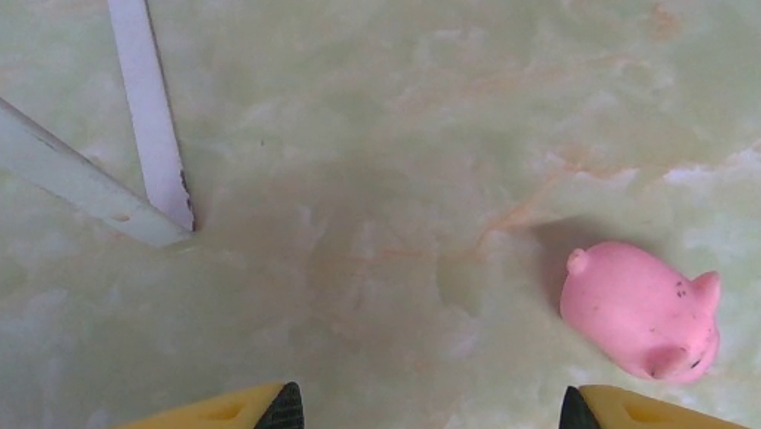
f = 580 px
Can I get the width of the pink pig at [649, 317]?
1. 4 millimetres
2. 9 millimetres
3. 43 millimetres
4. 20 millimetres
3.
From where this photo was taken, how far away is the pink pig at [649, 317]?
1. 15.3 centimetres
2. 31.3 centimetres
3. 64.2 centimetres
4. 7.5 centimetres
1.
